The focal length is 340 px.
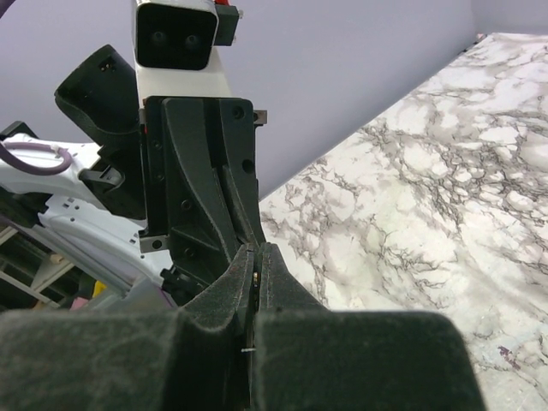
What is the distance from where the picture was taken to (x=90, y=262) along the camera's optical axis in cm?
74.7

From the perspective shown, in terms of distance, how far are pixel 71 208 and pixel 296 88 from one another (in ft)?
1.621

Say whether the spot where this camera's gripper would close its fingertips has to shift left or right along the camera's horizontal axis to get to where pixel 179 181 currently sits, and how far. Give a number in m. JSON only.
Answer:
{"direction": "left", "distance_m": 0.050}

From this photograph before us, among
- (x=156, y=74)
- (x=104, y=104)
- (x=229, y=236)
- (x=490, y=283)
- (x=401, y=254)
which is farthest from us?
(x=401, y=254)

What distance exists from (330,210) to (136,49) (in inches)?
19.11

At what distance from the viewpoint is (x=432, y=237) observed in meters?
0.471

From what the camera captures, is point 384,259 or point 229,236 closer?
point 229,236

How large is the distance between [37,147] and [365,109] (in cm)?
66.0

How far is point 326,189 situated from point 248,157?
49.5 cm

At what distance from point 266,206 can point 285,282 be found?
64.9cm

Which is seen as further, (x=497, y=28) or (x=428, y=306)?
(x=497, y=28)

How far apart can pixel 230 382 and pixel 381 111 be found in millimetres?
839

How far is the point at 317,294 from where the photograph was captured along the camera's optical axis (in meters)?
0.511

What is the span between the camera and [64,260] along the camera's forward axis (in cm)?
218.6

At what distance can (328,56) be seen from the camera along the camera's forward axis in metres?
0.713

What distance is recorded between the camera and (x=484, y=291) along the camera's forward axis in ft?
1.267

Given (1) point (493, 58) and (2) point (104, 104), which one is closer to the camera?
(2) point (104, 104)

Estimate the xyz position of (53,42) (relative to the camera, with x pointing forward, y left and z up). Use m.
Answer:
(0.554, 0.373, 0.277)

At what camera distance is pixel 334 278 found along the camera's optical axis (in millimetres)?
515

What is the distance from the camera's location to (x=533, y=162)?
0.466 m

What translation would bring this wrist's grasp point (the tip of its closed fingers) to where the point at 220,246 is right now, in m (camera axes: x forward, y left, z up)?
(0.020, 0.022, 0.000)

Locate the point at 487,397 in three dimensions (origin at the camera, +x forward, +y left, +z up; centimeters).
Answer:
(32.0, -20.4, -18.3)

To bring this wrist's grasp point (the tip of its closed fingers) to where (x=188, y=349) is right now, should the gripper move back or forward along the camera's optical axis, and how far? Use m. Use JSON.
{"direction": "back", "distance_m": 0.111}

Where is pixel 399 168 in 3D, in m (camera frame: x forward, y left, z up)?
(0.601, -0.220, 0.071)

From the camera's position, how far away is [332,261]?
540 mm

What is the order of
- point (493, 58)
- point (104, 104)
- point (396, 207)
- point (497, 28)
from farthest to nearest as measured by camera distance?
point (497, 28) > point (493, 58) > point (396, 207) > point (104, 104)

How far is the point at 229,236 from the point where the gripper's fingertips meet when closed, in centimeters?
2.5
